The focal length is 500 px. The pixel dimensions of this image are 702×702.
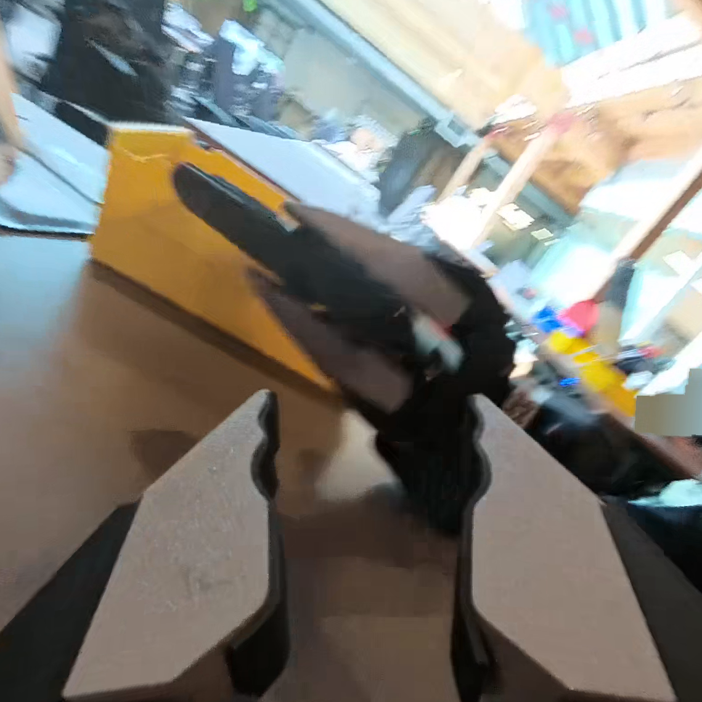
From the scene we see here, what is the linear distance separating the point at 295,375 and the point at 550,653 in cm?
43.0

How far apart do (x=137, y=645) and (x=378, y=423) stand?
0.196 metres

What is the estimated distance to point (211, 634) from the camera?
0.207 ft

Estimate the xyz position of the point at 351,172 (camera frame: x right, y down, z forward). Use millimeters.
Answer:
(27, -1619, 5215)

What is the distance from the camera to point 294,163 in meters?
2.540

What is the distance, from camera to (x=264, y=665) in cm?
6.6

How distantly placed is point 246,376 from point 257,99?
4.505 meters

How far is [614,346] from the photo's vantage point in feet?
8.123

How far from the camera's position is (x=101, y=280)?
42.5 centimetres

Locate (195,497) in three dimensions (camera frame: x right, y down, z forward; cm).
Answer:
(-2.9, 2.8, 9.0)

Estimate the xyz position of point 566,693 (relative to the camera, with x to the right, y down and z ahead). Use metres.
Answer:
(0.027, 0.043, 0.054)

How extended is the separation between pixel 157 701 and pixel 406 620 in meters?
0.252

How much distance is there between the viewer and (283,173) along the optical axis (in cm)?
204.8

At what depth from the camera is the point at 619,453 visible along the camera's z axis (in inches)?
8.26

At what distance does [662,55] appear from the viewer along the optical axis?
16.766 ft

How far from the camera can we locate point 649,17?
5.008 meters
